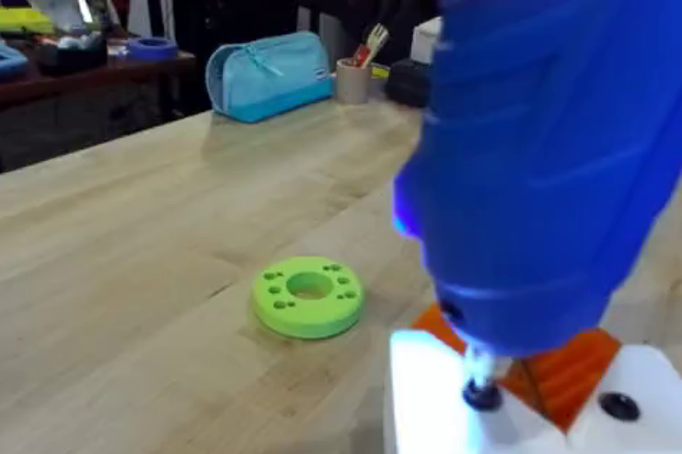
Operator: The lime-green disc at pixel 308,296 and the blue pouch at pixel 266,73: distance?
Robot: about 44.6 cm
Operator: For my lab report, what is the width of the blue pouch at pixel 266,73?
Robot: about 10.6 cm
Operator: Does a 7 cm opening suffice to grasp the lime-green disc at pixel 308,296 across its width?
Robot: nope
Operator: Depth of the blue pouch at pixel 266,73 from the viewer?
Robot: about 75.7 cm
